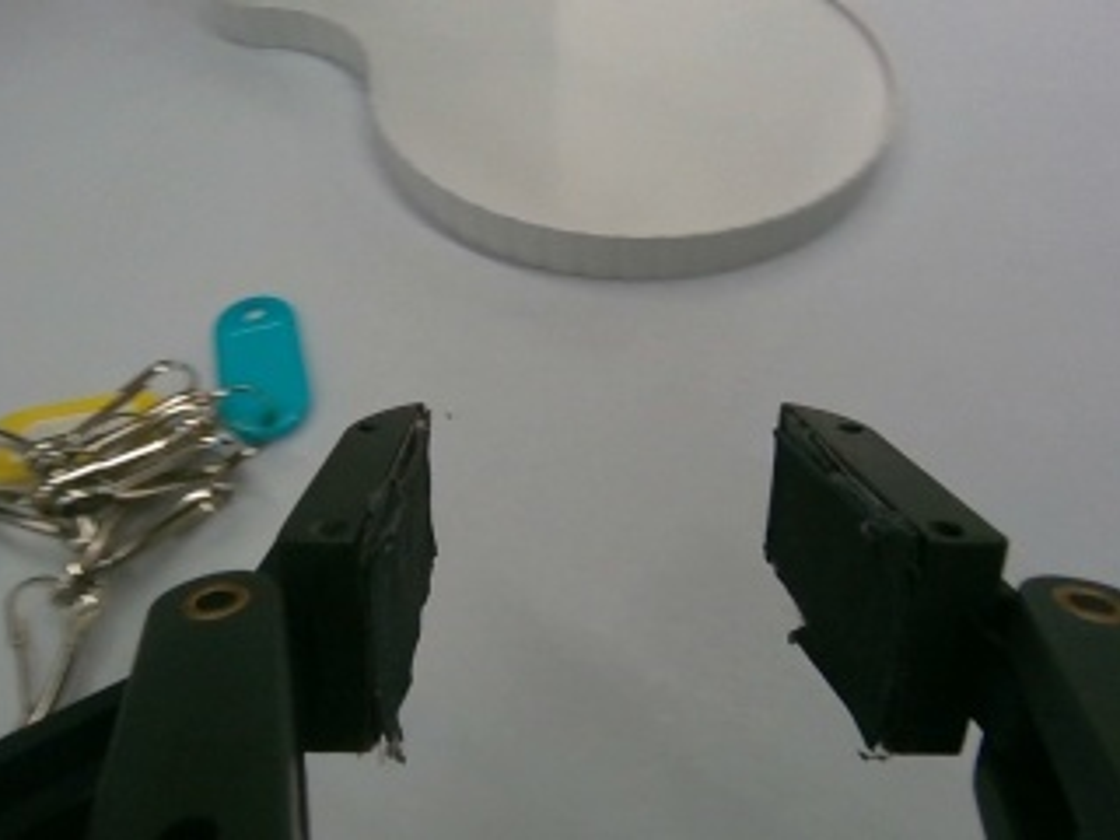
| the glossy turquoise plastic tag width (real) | 23 millimeters |
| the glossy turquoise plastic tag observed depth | 195 millimeters |
